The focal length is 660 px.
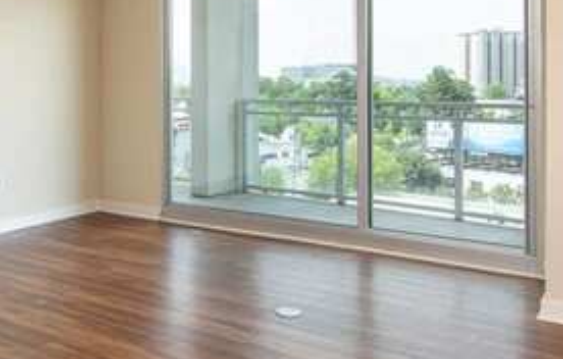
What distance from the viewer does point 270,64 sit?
18.1 feet

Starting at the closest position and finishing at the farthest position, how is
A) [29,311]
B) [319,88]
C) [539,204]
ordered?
[29,311] < [539,204] < [319,88]

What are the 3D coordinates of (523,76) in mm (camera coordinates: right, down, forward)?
(1511, -668, 4430)

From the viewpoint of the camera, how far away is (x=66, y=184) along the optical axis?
593 cm

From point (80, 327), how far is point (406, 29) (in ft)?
10.0

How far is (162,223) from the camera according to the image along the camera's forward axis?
19.3 feet

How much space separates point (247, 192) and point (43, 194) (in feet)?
5.96

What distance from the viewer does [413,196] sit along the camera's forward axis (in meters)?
5.08

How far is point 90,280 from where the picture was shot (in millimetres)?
4051

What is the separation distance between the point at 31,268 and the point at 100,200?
2.11 meters

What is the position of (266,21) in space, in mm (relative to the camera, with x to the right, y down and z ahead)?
(-140, -1326, 5483)

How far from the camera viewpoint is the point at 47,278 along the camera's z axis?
13.3 feet

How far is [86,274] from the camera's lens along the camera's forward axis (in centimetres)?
418

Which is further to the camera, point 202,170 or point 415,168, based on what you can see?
point 202,170

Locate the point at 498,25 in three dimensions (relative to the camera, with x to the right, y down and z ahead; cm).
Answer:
(140, -102, 450)

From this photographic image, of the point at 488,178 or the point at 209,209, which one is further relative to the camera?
the point at 209,209

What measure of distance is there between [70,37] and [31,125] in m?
0.92

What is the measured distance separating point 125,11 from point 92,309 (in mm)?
3362

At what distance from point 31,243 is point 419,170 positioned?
9.70 feet

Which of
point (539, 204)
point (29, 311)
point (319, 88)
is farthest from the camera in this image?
point (319, 88)

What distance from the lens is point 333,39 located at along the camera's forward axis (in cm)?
514

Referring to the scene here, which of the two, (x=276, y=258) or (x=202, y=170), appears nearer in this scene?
(x=276, y=258)

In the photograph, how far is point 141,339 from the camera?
314 cm
